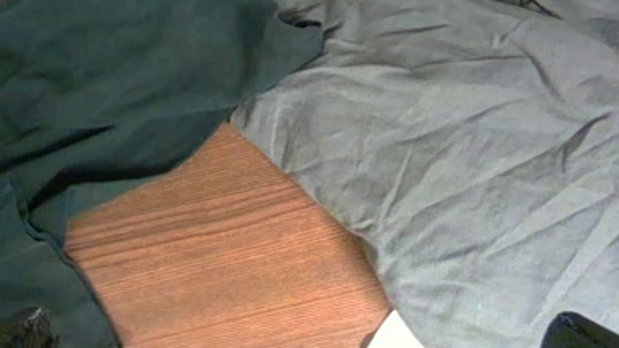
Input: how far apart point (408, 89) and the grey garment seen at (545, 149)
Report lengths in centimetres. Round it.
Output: 11 cm
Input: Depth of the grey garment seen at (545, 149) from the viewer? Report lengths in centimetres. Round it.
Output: 38 cm
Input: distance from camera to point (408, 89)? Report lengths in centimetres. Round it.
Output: 38 cm
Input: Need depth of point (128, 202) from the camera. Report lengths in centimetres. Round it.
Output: 44 cm
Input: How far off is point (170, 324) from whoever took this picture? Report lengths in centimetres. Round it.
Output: 43 cm
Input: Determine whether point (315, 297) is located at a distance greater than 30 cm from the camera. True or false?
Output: true
